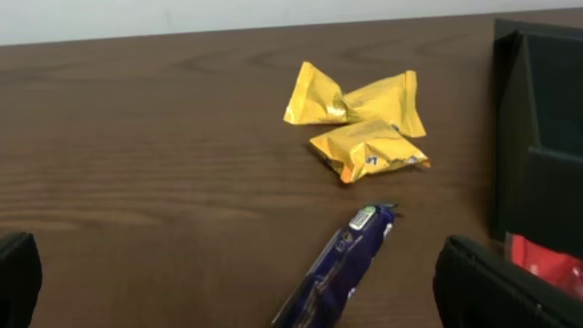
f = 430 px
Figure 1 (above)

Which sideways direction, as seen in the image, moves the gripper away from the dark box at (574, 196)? left
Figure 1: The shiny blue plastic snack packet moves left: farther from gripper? no
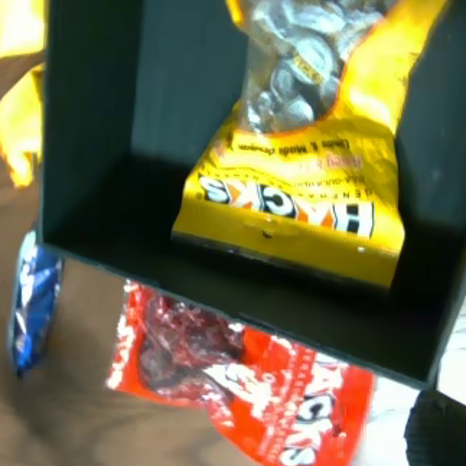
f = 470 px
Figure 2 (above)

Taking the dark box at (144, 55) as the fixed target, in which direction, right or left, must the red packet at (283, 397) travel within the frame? left
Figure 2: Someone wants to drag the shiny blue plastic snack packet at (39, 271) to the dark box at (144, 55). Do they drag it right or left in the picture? right
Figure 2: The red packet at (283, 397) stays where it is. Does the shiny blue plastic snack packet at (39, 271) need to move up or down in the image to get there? down
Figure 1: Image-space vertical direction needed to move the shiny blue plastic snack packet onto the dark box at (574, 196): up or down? up
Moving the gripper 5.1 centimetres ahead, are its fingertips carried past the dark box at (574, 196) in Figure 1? no
